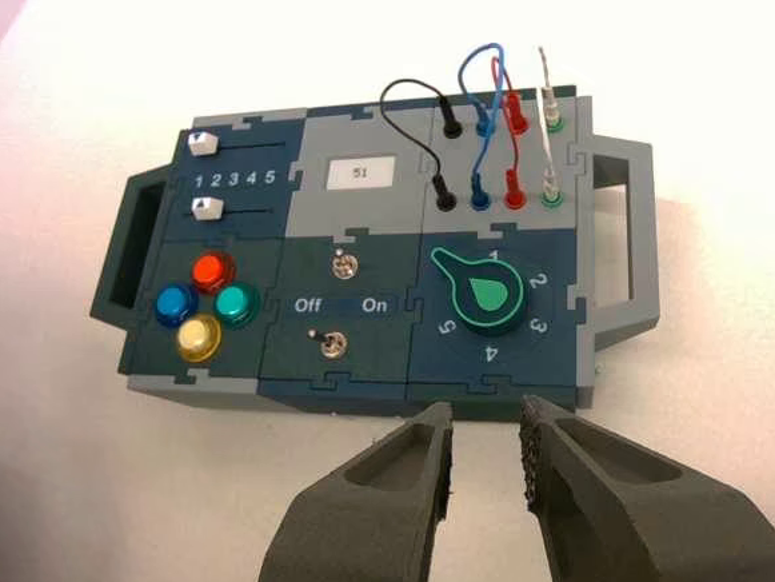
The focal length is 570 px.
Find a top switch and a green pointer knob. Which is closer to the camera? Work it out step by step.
Top switch: pixel (203, 140), depth ≈ 42.3 cm
Green pointer knob: pixel (490, 297), depth ≈ 32.6 cm
Compare the depths: 32.6 < 42.3
Closer: green pointer knob
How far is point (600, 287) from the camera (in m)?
0.392
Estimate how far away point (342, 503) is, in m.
0.082
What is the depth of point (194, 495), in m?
0.441
